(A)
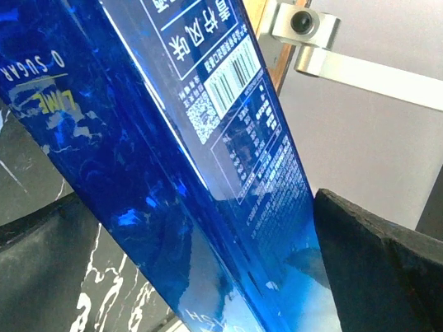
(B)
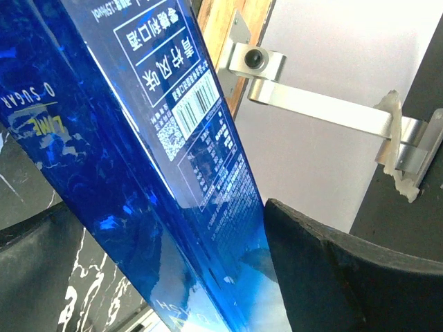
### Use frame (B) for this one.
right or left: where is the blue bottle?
left

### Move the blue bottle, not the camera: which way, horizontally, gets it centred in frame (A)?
right

